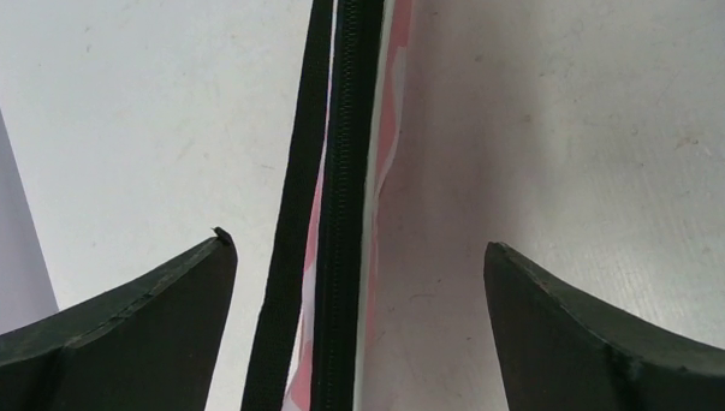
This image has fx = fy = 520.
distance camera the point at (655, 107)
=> 25.0 centimetres, roughly.
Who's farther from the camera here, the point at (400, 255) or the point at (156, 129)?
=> Farther: the point at (156, 129)
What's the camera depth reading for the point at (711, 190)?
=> Somewhere near 24.3 centimetres.
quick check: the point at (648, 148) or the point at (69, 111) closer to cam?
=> the point at (648, 148)
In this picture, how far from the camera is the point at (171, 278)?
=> Approximately 11.2 centimetres.
